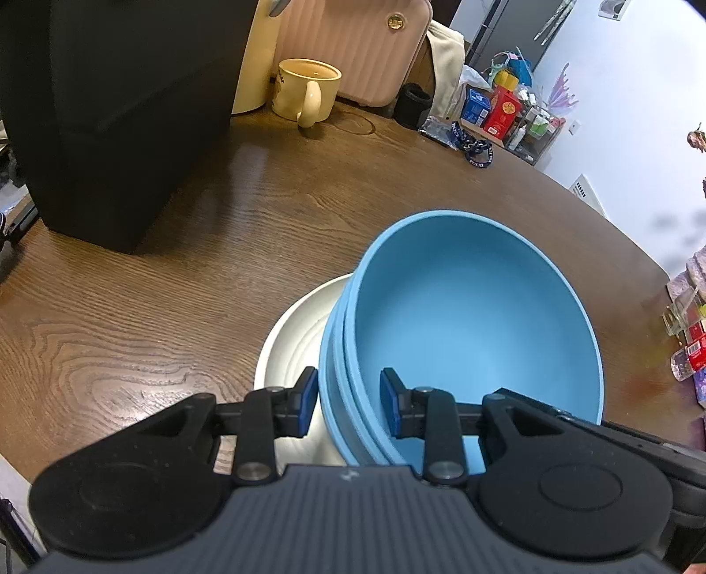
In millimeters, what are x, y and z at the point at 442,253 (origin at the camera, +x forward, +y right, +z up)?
(189, 53, 24)

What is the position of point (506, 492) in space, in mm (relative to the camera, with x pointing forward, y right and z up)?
(49, 29, -38)

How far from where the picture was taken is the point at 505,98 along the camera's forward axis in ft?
5.11

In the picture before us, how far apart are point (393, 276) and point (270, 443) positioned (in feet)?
0.42

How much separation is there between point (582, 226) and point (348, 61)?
1.861ft

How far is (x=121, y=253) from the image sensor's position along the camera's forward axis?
254 mm

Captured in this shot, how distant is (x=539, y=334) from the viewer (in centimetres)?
18.4

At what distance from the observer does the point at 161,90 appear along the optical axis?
0.658 feet

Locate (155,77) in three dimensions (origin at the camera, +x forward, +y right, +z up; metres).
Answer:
(0.182, -0.155, 0.171)

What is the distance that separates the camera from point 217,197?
32.3 cm

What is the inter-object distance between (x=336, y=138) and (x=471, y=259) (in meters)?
0.34

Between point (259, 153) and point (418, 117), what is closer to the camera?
point (259, 153)

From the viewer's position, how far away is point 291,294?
28.5 centimetres

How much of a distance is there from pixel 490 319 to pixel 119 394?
271mm

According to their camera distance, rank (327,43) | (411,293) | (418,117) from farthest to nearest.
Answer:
(418,117) > (327,43) > (411,293)

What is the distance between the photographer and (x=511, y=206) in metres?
0.49

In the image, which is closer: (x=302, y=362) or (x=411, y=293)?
(x=411, y=293)

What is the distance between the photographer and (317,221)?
0.34 metres

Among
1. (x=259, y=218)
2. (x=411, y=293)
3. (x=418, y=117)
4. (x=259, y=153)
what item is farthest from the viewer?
(x=418, y=117)

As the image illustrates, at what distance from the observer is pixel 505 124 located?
1649mm

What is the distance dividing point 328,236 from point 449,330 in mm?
178

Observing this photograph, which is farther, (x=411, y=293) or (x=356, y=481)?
(x=411, y=293)

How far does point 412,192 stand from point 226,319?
0.29 meters
